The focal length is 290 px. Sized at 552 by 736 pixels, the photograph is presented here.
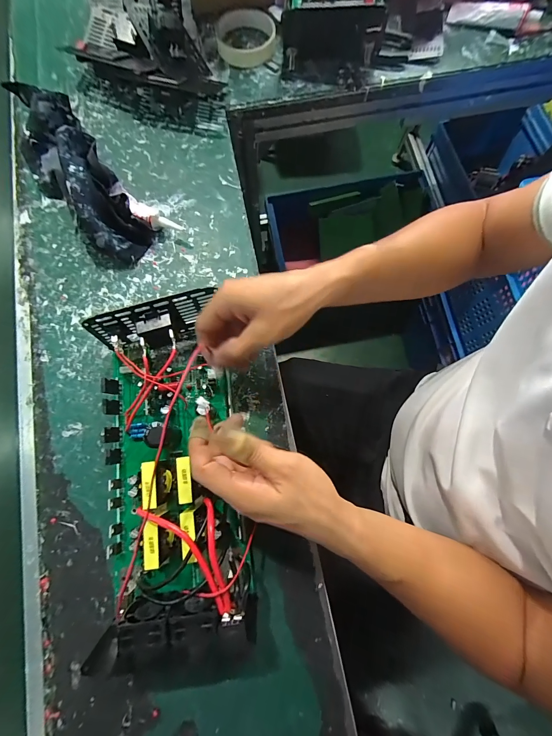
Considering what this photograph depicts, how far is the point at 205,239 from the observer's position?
1.210ft

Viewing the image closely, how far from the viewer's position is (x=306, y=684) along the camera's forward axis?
0.271 meters

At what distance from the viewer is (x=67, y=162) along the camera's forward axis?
315 mm

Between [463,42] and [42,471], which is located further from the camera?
[463,42]

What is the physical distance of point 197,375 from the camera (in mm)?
327

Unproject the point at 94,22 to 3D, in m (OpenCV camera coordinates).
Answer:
(-0.261, -0.496, 0.426)

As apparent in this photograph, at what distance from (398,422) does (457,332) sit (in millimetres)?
507

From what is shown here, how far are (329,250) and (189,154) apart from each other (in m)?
0.687

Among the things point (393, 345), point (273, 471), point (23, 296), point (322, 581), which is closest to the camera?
point (273, 471)

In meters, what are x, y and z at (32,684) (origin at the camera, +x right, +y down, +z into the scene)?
(-0.231, 0.301, 0.272)

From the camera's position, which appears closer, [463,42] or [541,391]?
[541,391]

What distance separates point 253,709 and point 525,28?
91.2 centimetres

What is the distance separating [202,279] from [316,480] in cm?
26.5

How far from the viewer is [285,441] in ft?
1.053

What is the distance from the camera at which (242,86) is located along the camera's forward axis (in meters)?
0.423

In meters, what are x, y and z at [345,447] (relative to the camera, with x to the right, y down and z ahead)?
(0.110, 0.125, 0.460)

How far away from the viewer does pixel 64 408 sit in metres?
0.319

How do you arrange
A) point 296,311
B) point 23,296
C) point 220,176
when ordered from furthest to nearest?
point 220,176 > point 23,296 > point 296,311

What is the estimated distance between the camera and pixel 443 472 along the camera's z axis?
12.47 inches

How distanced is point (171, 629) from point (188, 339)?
0.266 m

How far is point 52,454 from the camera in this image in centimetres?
30.8

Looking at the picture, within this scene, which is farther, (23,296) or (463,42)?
(463,42)

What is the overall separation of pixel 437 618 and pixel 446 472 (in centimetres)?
12.9
